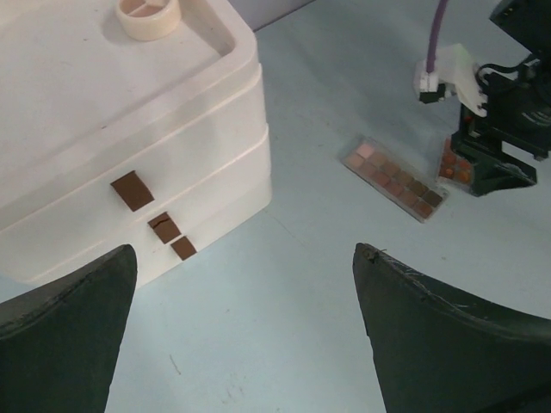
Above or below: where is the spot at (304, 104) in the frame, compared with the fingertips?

Above

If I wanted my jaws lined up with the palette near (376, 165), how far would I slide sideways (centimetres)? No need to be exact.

17 cm to the right

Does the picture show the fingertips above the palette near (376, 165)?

No

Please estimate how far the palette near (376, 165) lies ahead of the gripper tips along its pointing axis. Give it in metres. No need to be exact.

Approx. 0.27 m

